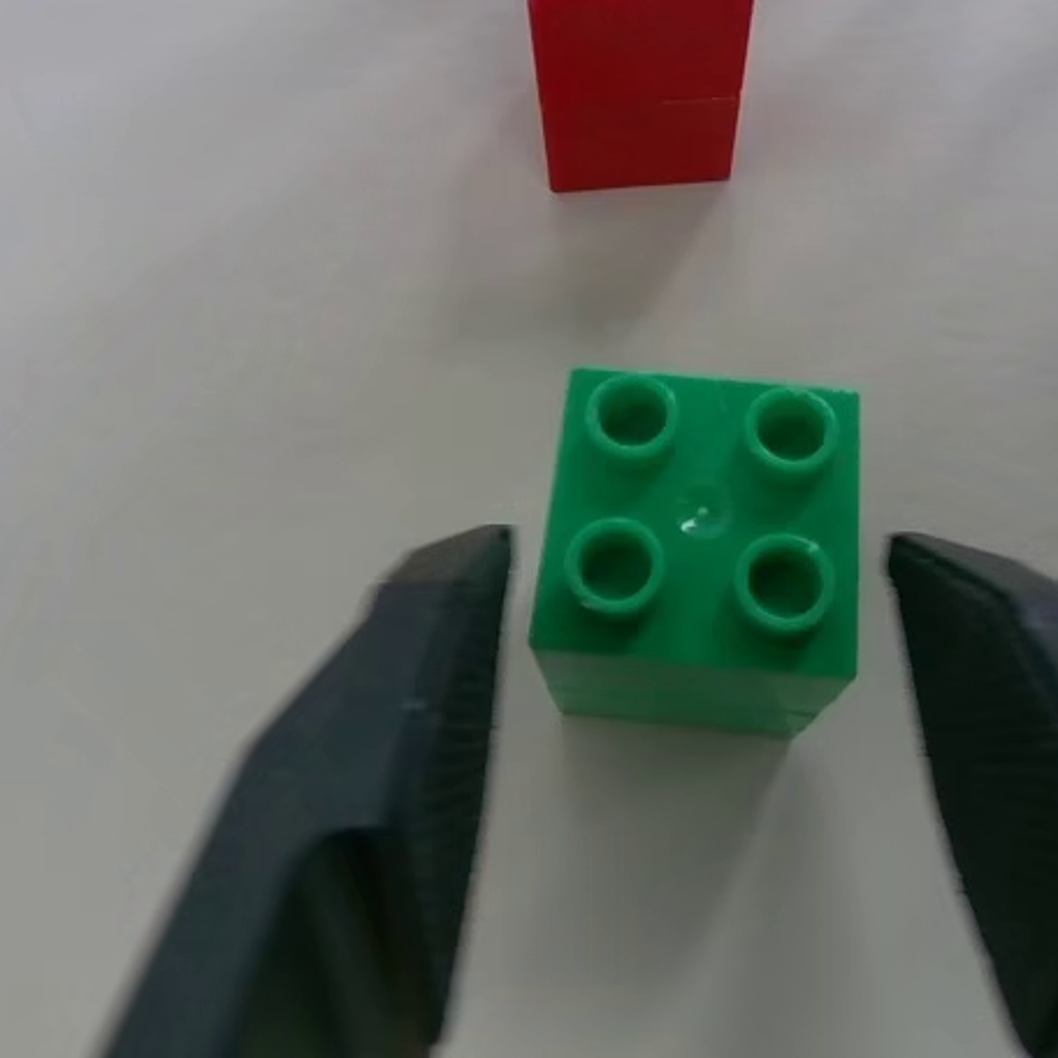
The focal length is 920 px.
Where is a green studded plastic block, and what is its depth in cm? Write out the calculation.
Pixel: (697, 592)
Endpoints: (546, 538), (858, 567)
Apparent span = √((858 - 546)² + (567 - 538)²) = 313 px
Real span ≈ 3.2 cm
Distance from the camera = focal length × real span / apparent span = 920 × 3.2 / 313 = 9.4 cm
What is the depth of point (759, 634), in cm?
9.1
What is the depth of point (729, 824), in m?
0.11
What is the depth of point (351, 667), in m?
0.07
